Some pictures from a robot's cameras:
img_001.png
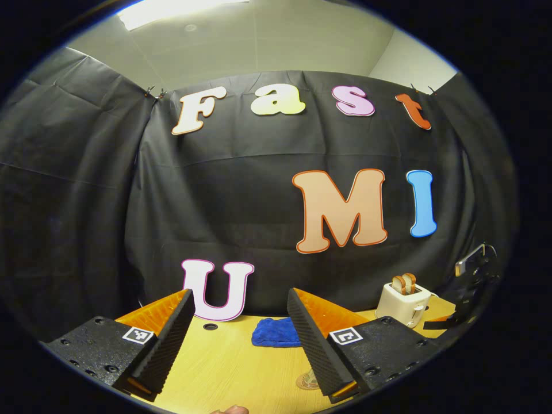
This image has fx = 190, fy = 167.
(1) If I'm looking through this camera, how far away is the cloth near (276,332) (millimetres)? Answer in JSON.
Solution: {"value_mm": 459}
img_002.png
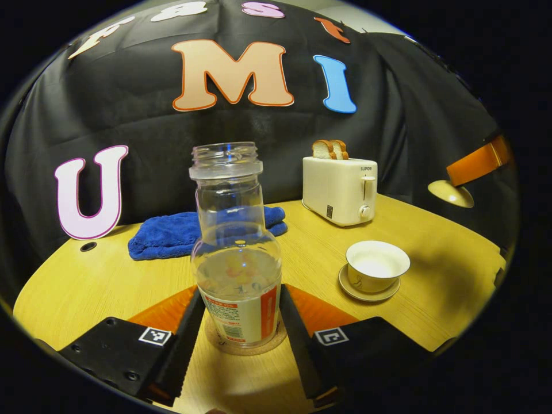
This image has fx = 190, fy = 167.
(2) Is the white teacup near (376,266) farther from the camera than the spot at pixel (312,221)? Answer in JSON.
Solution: {"value": false}
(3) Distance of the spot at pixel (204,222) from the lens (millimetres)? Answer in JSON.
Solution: {"value_mm": 94}
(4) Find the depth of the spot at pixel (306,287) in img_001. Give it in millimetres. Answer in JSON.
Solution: {"value_mm": 622}
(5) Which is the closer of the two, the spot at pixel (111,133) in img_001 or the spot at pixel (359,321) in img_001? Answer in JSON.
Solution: {"value": "spot at pixel (359,321) in img_001"}
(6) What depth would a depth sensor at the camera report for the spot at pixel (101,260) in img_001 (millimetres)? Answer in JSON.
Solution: {"value_mm": 455}
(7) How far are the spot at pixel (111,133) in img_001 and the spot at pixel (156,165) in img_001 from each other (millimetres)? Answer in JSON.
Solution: {"value_mm": 319}
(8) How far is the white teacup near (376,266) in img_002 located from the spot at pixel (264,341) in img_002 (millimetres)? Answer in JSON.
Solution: {"value_mm": 174}
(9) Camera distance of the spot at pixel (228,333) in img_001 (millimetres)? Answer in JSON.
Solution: {"value_mm": 471}
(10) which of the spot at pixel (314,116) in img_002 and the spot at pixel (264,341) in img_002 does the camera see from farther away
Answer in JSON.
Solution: {"value": "spot at pixel (314,116) in img_002"}
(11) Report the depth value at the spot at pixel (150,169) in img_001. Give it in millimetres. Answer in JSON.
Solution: {"value_mm": 650}
